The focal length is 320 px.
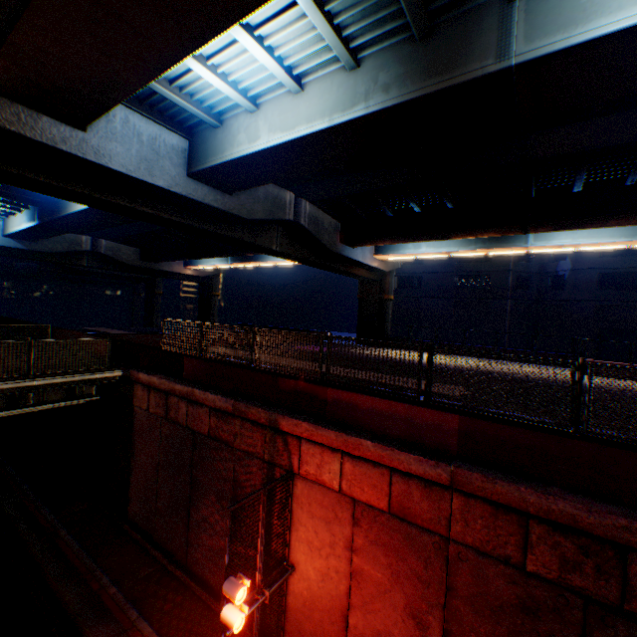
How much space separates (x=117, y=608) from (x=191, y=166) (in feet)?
47.3

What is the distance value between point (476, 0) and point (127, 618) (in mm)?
17422

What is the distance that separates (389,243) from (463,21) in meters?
14.6

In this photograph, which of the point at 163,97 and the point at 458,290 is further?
the point at 458,290

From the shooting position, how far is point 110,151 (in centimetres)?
987

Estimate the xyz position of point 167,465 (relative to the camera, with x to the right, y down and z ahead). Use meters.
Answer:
(-5.41, 5.27, 11.44)

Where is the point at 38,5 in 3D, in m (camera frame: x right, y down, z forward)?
(-4.78, -5.34, 5.43)

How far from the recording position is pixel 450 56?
22.1ft

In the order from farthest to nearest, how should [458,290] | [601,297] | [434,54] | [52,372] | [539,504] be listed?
[458,290]
[601,297]
[52,372]
[434,54]
[539,504]

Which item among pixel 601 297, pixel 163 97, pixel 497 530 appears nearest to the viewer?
pixel 497 530

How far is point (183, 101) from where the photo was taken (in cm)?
980

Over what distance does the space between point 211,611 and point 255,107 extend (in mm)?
15193

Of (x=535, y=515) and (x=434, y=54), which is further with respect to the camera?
(x=434, y=54)

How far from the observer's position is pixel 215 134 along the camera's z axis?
11.1m

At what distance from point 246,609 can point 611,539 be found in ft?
22.1

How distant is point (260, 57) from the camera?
25.6ft

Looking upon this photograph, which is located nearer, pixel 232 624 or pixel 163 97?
pixel 232 624

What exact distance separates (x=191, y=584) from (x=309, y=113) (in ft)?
48.6

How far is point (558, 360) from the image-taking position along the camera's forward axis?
5.38 meters

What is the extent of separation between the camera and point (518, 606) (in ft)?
17.8

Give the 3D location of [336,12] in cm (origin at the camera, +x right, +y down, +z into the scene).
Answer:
(40, -666, 693)

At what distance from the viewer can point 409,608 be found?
6461 millimetres

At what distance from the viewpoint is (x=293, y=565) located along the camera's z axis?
319 inches
